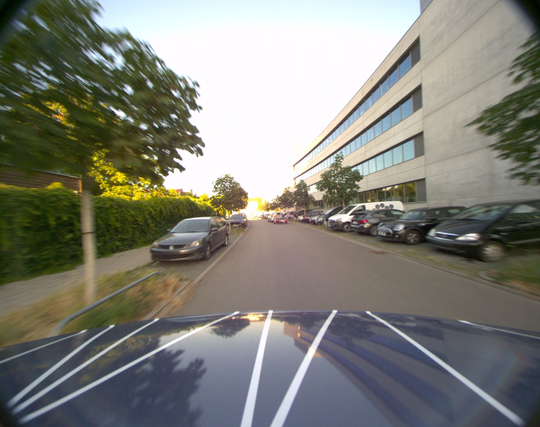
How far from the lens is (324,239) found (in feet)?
36.5

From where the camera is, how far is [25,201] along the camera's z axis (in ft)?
16.3

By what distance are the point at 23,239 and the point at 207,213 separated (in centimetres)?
1642

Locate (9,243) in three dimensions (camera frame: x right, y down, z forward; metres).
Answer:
(-6.44, 0.69, 4.67)

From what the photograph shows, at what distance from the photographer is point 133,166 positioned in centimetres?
288

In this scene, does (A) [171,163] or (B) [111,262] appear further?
(B) [111,262]

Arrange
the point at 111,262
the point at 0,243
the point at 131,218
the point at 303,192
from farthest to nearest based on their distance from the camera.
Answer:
the point at 303,192 > the point at 131,218 > the point at 111,262 > the point at 0,243

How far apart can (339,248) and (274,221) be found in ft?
59.5

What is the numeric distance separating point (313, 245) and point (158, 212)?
8551 millimetres

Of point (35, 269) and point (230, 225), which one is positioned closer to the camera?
point (35, 269)

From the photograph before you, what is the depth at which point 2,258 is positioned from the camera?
178 inches

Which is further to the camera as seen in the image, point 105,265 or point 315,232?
point 315,232

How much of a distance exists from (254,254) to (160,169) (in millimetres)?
5462

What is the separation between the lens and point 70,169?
2.80 meters

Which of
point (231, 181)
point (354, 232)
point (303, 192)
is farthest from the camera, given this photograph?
point (303, 192)

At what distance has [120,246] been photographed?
823 cm

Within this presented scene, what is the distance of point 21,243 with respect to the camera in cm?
472

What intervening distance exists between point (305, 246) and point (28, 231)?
9115 mm

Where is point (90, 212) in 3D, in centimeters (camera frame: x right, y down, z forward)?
(-640, -12, 672)

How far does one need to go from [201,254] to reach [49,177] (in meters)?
3.99

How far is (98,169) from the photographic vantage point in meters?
2.89

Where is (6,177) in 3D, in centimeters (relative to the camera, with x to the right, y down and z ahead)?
(-319, -45, 229)

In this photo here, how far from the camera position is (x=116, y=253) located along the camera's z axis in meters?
8.00
